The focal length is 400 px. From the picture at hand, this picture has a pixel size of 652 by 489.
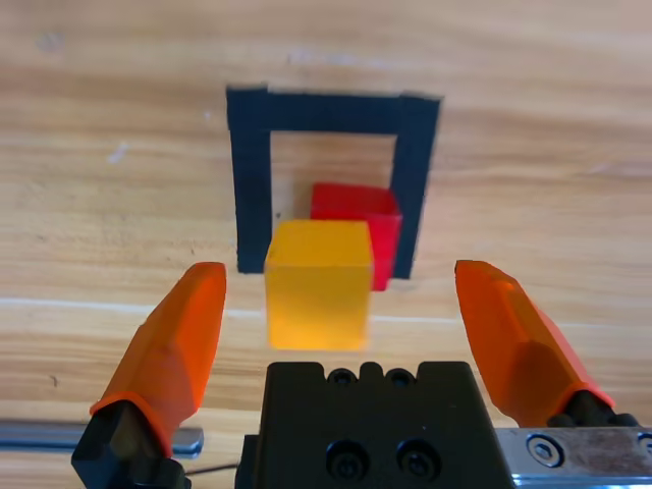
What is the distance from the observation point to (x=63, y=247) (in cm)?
23.0

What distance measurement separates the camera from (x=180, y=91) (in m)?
0.189

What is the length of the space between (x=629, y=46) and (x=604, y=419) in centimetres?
17.6

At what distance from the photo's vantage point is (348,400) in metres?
0.074

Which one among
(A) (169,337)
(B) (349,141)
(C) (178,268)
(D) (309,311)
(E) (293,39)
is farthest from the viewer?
(C) (178,268)

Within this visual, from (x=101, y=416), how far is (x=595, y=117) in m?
0.231

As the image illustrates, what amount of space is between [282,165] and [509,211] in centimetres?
12.5

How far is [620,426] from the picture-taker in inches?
3.25

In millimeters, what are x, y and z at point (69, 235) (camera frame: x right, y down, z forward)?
(-147, -10, 226)

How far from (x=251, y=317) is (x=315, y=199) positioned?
100mm

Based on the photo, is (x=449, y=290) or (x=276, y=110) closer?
(x=276, y=110)

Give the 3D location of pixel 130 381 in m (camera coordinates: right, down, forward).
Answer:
(-0.043, 0.028, 0.087)

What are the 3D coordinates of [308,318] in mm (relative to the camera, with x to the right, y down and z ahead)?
(-7, 25, 153)

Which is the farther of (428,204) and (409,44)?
(428,204)

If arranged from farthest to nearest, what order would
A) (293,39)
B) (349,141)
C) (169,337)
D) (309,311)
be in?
(349,141)
(293,39)
(309,311)
(169,337)

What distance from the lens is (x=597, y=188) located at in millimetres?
209

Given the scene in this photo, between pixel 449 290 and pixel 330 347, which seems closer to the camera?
pixel 330 347

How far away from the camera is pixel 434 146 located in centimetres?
20.0

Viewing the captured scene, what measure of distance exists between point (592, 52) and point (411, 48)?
3.23 inches

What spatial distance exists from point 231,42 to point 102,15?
57 mm

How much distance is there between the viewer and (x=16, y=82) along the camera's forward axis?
0.616ft

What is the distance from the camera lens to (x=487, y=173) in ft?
0.676

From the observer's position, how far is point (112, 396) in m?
0.083
